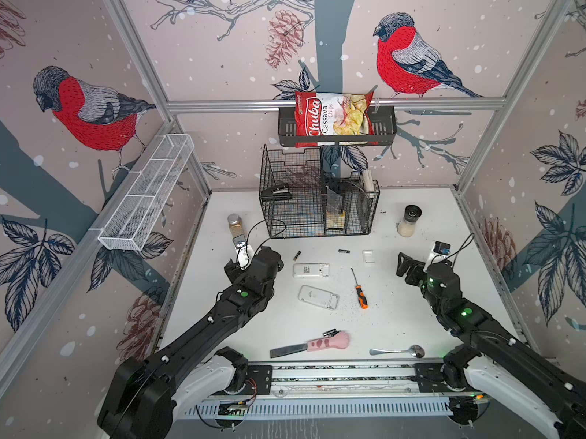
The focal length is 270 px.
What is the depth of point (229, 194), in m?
1.253
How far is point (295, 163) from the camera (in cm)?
117.3
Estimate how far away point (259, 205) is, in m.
0.894
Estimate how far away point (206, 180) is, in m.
1.235
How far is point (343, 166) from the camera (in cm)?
119.4
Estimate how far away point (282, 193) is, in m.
0.918
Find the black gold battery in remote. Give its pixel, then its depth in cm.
(331, 333), 82.4 cm
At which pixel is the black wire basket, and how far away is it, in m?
(293, 197), 0.890 m
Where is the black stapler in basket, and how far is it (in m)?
(277, 193), 0.902 m
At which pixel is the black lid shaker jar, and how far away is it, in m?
(412, 213), 0.992 m
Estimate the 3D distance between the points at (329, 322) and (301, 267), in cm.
20.8
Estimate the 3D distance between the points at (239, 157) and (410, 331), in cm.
93.2
